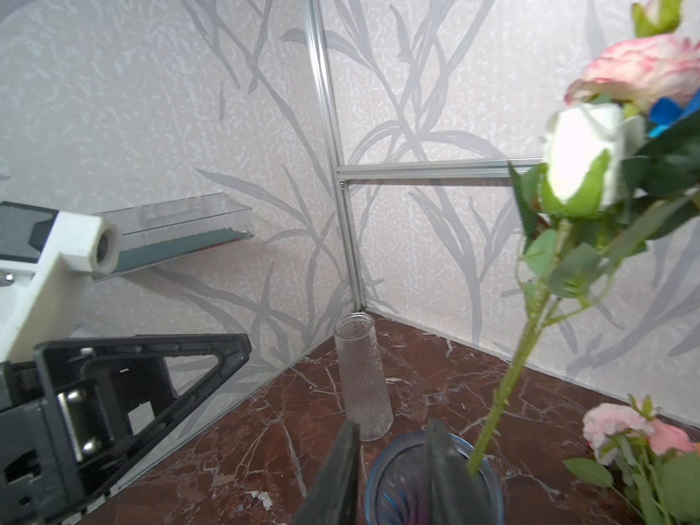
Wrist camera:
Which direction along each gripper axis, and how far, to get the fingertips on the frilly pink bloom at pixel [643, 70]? 14.5 cm right; 10.4 cm up; 13.1 cm forward
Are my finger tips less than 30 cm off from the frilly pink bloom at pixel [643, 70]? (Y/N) Y
